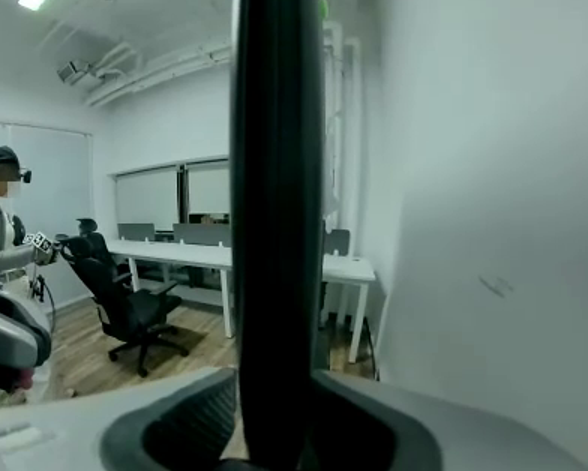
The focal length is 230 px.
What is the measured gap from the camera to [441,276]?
0.79 metres

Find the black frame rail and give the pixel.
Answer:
(278, 147)

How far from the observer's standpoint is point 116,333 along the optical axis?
49.50 inches

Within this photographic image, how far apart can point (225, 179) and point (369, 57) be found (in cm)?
206.9

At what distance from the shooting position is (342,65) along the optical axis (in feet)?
6.84

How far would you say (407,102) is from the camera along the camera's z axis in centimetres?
127.5

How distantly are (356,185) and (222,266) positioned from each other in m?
1.49

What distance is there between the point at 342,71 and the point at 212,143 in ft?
5.33

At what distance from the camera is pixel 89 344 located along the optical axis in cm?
160.7

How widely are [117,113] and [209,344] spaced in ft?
11.76

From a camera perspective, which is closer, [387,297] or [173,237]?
[387,297]

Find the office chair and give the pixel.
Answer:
[128, 302]

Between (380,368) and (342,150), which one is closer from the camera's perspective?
(380,368)

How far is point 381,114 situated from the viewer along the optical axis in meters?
2.10

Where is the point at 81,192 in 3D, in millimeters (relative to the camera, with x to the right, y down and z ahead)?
(-3059, -712, 2496)

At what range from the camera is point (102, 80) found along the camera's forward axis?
2.22 m

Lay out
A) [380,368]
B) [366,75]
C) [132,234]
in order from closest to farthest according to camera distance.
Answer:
[380,368] < [366,75] < [132,234]

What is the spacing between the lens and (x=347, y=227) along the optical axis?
2308 mm

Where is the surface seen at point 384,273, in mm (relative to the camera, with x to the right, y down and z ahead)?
(738, 299, 1770)
